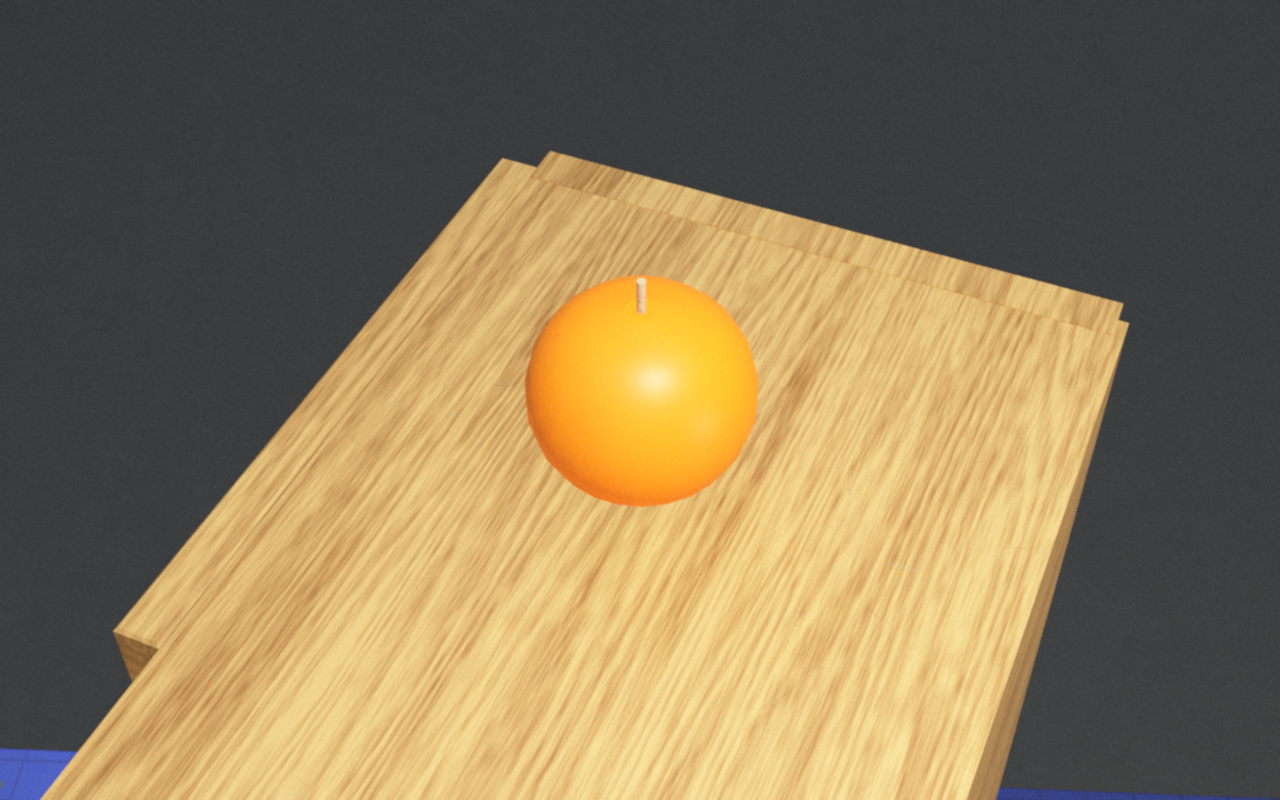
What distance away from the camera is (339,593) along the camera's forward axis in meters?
0.438

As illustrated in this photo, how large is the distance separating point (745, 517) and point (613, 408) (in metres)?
0.060

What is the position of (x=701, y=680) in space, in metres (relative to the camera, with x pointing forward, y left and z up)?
(0.418, -0.016, -0.071)

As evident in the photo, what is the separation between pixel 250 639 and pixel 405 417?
0.283ft

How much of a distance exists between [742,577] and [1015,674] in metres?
0.088

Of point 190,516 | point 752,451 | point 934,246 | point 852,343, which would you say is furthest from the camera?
point 934,246

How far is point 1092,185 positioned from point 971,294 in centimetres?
207.2

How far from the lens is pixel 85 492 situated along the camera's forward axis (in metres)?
2.058

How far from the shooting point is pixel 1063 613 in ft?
6.304

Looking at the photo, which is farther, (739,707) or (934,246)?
(934,246)

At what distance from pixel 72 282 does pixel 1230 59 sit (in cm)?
185.8

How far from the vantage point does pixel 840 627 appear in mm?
430

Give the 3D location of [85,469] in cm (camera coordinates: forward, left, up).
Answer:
(208.5, 69.8, -8.7)

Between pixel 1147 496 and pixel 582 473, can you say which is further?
pixel 1147 496

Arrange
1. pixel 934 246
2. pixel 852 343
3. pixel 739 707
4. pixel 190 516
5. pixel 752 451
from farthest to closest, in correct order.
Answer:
pixel 934 246, pixel 190 516, pixel 852 343, pixel 752 451, pixel 739 707

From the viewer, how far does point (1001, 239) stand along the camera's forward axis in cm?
240.1

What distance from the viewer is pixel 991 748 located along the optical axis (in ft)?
1.502

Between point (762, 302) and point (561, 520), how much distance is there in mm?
108

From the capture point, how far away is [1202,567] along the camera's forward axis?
196.9 cm

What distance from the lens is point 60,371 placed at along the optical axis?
2211 millimetres

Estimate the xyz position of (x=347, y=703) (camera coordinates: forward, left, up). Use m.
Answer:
(0.414, 0.073, -0.076)

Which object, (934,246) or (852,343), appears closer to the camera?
(852,343)

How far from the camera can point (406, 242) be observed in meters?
2.400
